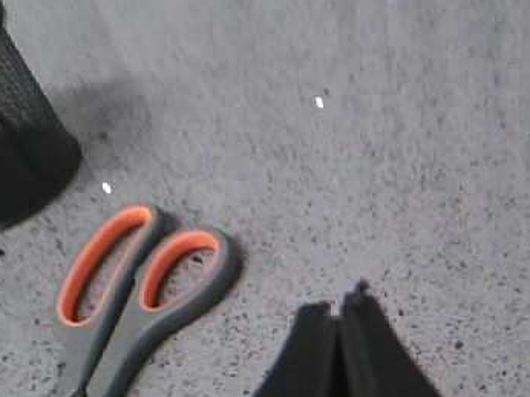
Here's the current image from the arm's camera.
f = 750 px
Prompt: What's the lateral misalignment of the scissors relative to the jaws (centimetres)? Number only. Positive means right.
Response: -9.2

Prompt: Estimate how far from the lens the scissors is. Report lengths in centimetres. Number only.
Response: 30.4

